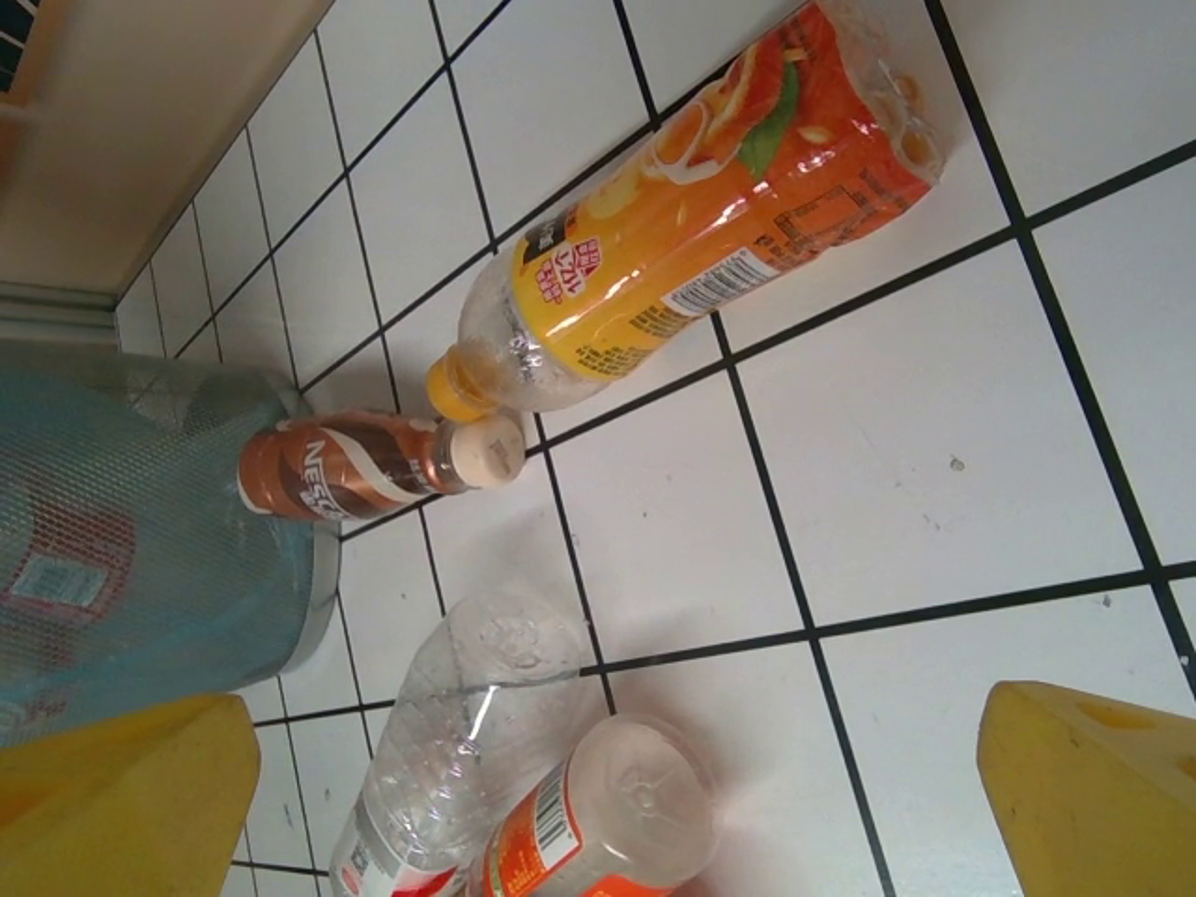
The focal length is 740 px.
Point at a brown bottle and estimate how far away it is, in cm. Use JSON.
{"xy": [363, 468], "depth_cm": 34.4}
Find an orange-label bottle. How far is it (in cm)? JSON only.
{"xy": [720, 225], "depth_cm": 20.5}
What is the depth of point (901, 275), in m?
0.23
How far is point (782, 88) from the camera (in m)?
0.19
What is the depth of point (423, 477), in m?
0.33
